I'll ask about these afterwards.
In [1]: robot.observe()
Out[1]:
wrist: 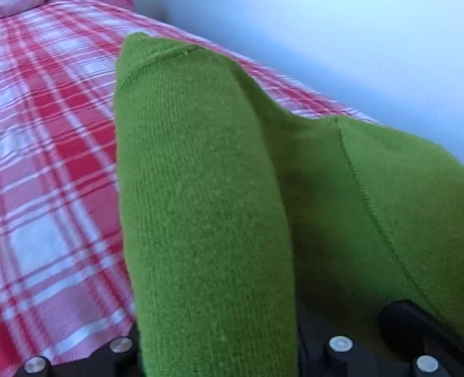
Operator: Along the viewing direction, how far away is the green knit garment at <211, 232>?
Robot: 0.082m.
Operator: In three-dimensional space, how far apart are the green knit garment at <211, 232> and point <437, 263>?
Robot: 0.097m.
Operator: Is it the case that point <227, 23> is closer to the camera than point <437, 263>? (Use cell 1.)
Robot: No.
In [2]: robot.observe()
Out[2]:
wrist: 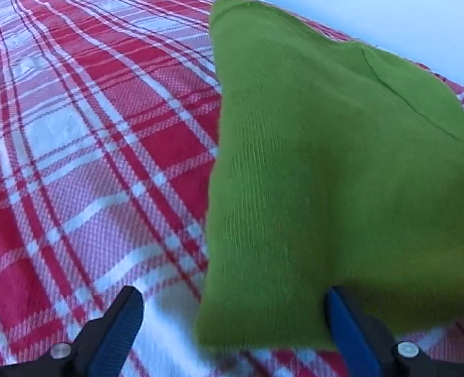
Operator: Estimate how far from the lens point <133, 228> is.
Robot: 0.140m.
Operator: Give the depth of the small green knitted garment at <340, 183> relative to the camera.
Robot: 0.122m.
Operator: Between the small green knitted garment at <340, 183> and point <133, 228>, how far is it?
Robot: 0.099m.
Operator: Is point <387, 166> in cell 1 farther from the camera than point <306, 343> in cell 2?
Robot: Yes.
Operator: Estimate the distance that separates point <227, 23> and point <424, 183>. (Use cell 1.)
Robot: 1.841m.
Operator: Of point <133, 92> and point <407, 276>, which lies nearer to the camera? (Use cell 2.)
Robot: Point <407, 276>.
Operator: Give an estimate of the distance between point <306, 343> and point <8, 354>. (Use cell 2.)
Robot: 0.133m.
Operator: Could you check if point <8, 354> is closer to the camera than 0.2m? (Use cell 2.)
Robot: Yes.
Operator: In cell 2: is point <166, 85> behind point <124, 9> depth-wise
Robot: No.
